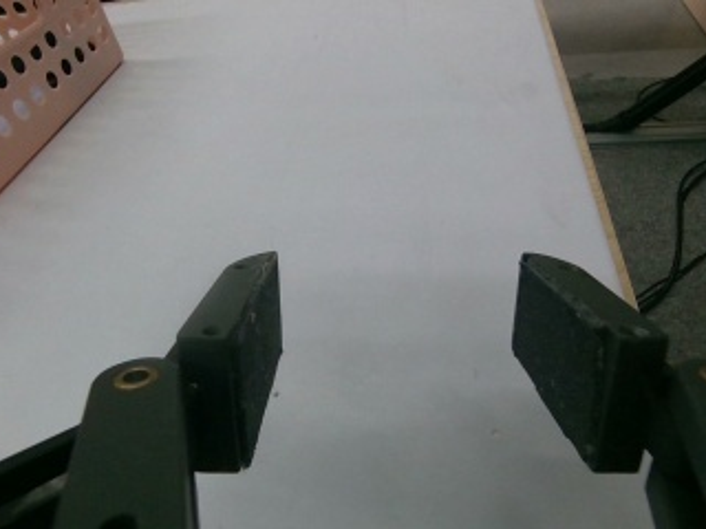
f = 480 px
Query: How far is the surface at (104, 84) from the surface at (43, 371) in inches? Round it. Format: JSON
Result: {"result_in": 8}
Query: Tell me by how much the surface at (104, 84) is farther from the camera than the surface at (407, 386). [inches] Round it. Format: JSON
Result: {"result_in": 7}
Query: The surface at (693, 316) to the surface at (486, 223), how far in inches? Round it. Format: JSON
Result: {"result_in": 36}
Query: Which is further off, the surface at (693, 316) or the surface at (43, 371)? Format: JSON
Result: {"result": "surface at (693, 316)"}
